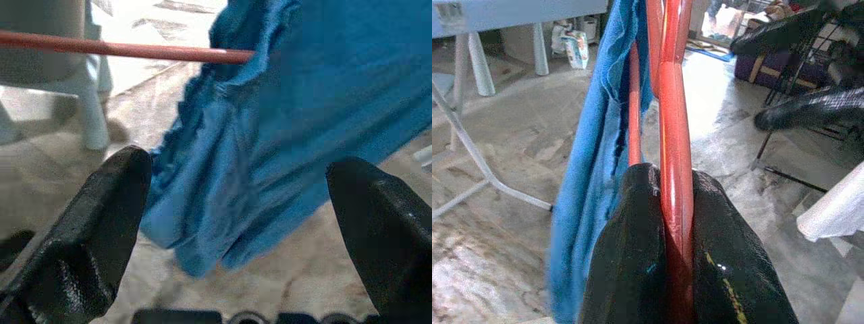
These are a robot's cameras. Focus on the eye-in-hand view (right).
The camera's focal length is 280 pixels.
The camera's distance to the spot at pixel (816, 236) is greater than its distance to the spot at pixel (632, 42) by 31 in.
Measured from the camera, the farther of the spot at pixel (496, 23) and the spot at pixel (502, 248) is the spot at pixel (502, 248).
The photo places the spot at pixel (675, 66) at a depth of 3 in.
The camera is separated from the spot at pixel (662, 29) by 3 in.
